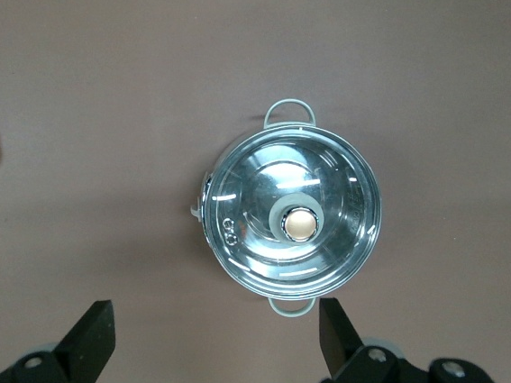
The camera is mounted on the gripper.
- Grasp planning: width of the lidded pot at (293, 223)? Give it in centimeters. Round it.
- Somewhere near 24 cm.
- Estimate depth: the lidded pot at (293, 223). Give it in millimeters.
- About 416 mm.
